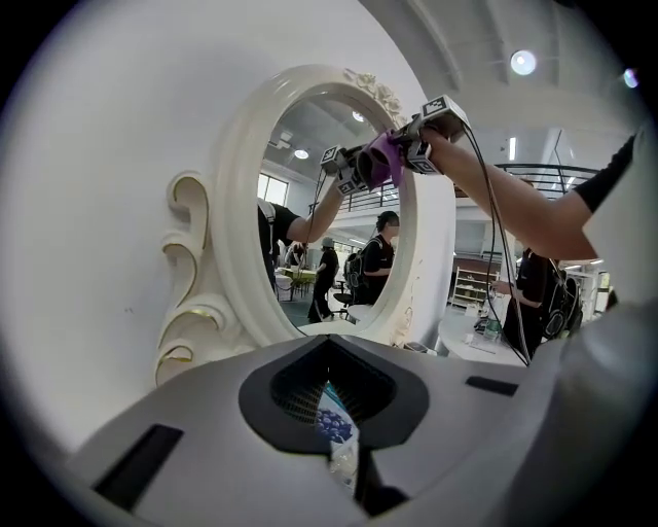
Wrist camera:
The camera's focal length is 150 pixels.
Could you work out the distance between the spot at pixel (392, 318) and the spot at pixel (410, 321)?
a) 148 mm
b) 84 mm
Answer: a
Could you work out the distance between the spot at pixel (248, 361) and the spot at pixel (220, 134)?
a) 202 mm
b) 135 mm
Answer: a
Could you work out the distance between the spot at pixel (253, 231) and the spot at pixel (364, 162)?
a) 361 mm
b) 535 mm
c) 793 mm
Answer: a
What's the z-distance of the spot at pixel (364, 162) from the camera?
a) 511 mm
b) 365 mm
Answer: b
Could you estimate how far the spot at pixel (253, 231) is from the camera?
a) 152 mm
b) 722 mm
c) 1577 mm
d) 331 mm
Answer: a
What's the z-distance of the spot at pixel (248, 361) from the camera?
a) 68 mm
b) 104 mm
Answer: a
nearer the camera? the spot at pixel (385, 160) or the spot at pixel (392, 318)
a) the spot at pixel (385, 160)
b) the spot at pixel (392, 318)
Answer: a
